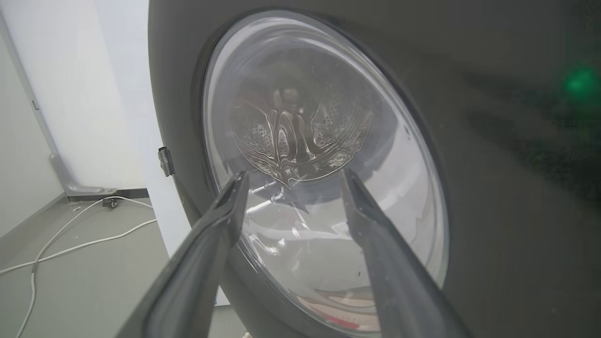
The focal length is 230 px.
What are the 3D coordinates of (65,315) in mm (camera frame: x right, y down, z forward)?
(-634, 414, 579)

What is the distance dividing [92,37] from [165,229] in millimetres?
799

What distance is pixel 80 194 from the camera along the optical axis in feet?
3.285

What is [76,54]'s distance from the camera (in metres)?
0.790

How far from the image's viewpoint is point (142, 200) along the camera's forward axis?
1063 millimetres

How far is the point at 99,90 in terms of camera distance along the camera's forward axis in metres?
0.853

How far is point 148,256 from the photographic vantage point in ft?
2.530

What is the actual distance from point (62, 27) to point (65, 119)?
1.141 ft

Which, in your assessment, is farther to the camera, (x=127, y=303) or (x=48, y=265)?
(x=48, y=265)

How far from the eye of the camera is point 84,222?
0.925 metres

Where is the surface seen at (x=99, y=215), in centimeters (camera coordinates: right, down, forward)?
(-86.2, 22.6, 96.6)

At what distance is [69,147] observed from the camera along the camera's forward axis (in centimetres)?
93.6

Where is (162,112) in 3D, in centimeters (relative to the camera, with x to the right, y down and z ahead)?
(-19.4, -7.1, 32.3)

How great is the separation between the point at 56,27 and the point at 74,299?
90.3 cm

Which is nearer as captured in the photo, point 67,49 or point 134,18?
point 134,18

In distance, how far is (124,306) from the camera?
61.2cm

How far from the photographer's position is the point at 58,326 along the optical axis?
0.551 metres

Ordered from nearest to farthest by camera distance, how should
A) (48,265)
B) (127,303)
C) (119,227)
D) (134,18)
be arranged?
1. (134,18)
2. (127,303)
3. (48,265)
4. (119,227)

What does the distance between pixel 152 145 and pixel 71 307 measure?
62.3cm

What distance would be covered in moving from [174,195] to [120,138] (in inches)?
29.25

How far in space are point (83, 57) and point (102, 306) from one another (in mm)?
842

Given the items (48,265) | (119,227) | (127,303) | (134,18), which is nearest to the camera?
(134,18)

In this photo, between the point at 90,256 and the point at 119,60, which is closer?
the point at 119,60
